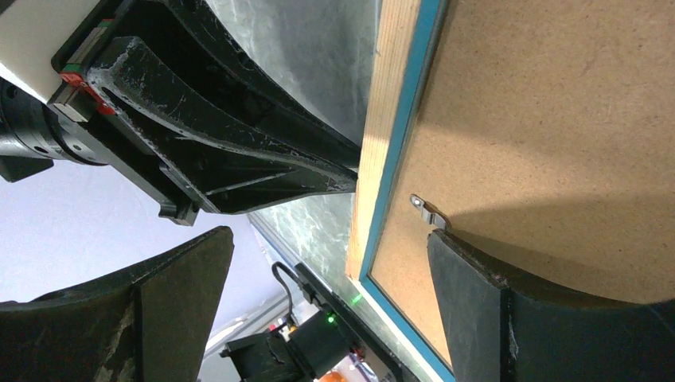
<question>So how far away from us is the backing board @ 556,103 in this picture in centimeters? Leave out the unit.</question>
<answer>8.5</answer>
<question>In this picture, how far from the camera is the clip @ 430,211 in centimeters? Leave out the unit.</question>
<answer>14.9</answer>
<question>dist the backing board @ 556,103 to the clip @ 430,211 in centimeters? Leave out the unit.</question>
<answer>7.3</answer>
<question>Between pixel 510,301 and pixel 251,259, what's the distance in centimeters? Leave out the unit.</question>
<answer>66.1</answer>
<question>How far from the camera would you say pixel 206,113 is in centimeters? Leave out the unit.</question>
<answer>14.0</answer>
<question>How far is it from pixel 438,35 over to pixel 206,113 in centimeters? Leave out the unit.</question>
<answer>9.3</answer>
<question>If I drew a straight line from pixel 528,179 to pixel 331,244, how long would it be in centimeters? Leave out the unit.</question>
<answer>24.4</answer>
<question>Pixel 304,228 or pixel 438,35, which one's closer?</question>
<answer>pixel 438,35</answer>
